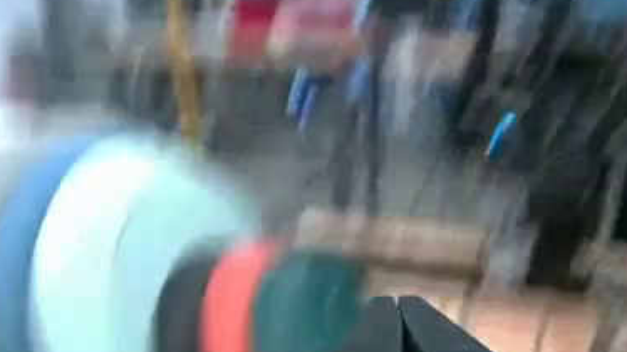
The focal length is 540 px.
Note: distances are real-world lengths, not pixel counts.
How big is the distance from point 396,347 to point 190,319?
0.26 metres

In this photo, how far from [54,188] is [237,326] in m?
0.13

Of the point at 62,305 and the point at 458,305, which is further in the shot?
the point at 458,305

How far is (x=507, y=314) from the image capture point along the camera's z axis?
0.61m

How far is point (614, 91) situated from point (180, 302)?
0.38 m

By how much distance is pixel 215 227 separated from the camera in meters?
0.40

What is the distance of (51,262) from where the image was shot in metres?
0.29

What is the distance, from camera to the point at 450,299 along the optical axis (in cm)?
64.6

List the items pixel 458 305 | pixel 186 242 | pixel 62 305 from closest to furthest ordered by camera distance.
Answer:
pixel 62 305 < pixel 186 242 < pixel 458 305

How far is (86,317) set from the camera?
0.944 feet

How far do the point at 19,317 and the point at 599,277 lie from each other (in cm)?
64.7

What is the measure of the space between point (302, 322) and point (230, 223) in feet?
0.41

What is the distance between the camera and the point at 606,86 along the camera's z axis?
44.0 centimetres

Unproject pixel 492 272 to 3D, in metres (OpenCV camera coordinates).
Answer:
(0.238, 0.129, 0.702)

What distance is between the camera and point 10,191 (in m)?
0.32

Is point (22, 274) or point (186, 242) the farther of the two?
point (186, 242)

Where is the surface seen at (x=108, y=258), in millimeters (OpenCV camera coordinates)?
(-114, 47, 306)

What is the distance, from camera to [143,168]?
35.6cm

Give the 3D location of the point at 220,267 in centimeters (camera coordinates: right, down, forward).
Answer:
(-6.0, 6.0, 35.1)

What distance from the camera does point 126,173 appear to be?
34.5 cm

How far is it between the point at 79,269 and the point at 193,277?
6.9 centimetres

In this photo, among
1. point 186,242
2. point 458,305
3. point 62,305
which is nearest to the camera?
point 62,305

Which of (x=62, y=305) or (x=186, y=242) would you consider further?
(x=186, y=242)
